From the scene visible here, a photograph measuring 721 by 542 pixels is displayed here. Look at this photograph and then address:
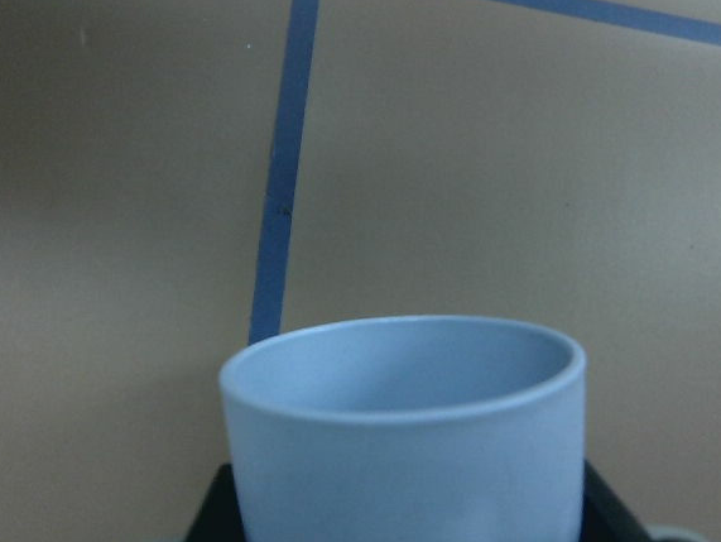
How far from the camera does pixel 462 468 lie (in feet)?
0.377

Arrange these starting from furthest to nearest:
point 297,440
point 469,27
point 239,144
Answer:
point 469,27
point 239,144
point 297,440

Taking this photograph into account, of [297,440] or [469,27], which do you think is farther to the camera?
[469,27]

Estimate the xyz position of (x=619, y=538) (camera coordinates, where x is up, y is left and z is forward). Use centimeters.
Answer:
(-5.2, -5.0, 11.4)

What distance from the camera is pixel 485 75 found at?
0.227m

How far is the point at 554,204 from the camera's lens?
22.3 centimetres

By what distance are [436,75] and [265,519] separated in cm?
17.1

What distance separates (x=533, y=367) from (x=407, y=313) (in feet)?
0.152

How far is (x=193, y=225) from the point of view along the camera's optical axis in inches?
7.87

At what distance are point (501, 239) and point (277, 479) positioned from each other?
13.5 cm

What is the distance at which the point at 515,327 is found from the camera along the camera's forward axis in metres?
0.192

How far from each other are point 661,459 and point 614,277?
6.8 cm

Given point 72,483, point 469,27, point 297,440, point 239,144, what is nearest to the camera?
point 297,440

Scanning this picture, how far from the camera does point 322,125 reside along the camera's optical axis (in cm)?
21.3

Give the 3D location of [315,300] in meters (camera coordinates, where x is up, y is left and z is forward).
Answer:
(-0.010, 0.016, 0.203)

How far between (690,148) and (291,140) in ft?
0.524

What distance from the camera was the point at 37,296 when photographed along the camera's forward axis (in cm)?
18.8

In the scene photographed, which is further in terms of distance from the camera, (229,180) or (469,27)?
(469,27)

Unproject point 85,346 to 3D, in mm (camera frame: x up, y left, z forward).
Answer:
(-24, 89, 188)

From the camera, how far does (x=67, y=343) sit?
0.188 metres

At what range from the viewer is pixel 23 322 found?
0.187 m

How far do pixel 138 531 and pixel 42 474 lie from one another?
0.035 m

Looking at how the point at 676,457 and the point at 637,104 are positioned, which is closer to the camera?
the point at 676,457
